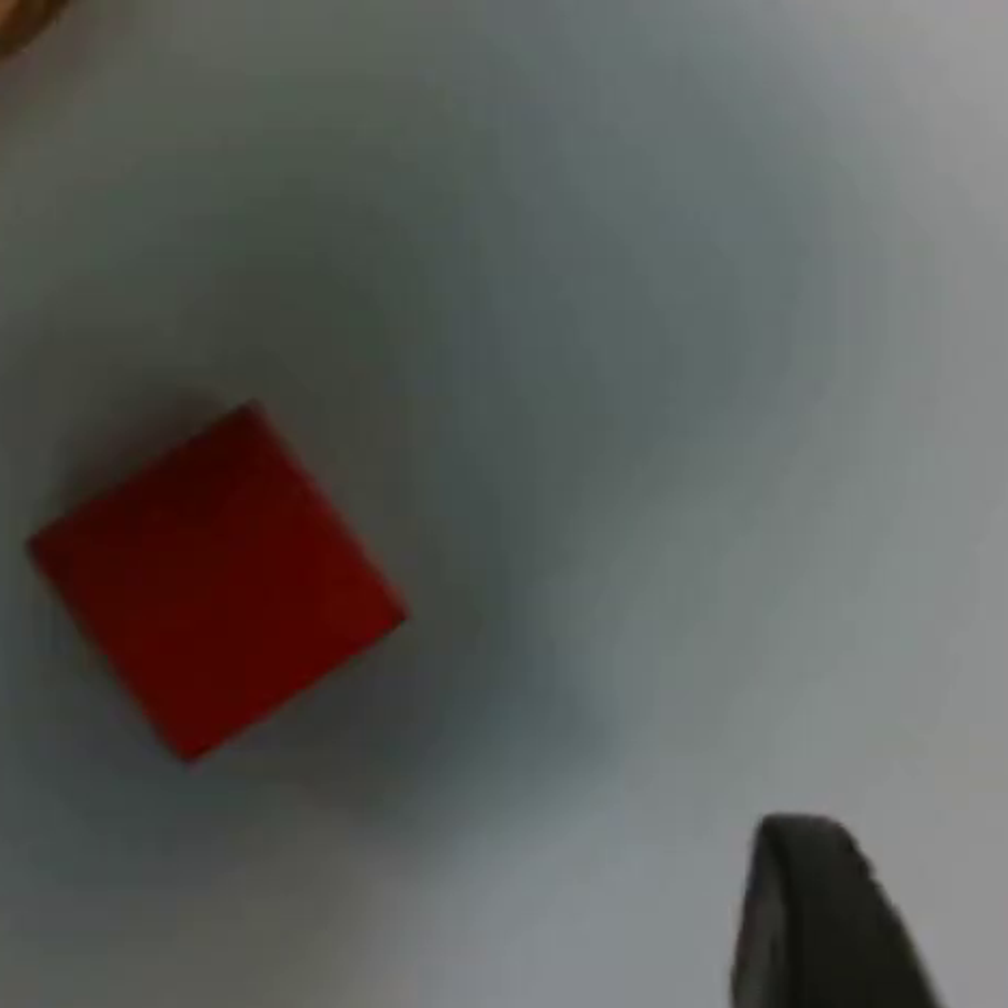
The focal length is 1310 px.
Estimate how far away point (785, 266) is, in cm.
29.8
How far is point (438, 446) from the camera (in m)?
0.287
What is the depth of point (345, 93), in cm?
29.3
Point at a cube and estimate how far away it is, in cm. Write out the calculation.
Location: (218, 578)
Edge pixels: (139, 472), (297, 693)
Size in pixels = √((297 - 139)² + (693 - 472)²) = 272 px
True size ≈ 4.8 cm
Distance = focal length × true size / size in pixels = 1310 × 4.8 / 272 = 23.1 cm
